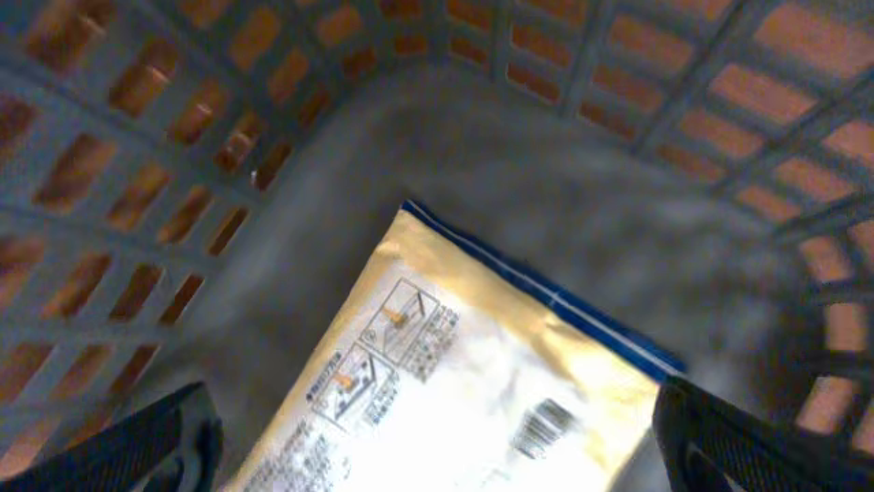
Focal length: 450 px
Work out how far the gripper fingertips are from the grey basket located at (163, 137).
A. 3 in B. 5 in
B. 5 in
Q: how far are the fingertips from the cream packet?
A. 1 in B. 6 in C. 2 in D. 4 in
D. 4 in
